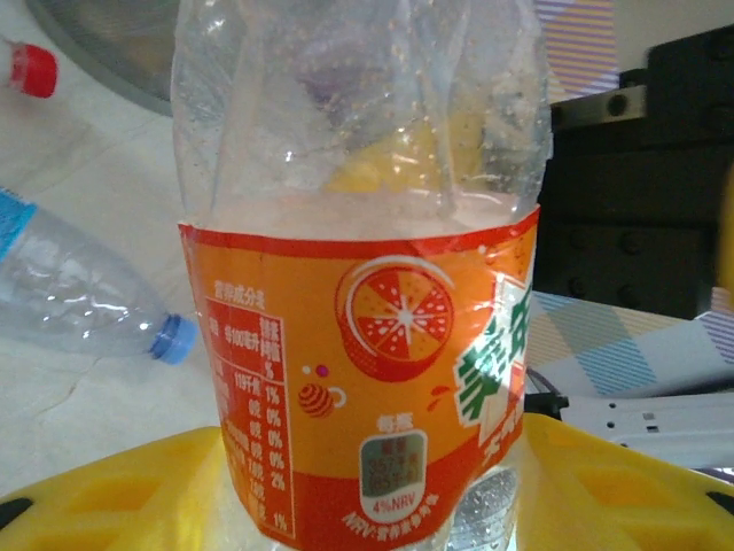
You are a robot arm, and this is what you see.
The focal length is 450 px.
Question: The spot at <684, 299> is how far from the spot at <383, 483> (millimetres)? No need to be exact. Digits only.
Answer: 95

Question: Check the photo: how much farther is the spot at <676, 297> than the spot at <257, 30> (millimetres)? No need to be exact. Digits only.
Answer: 40

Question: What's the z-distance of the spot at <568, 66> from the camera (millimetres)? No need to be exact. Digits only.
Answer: 535

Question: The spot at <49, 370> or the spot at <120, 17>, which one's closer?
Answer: spot at <49, 370>

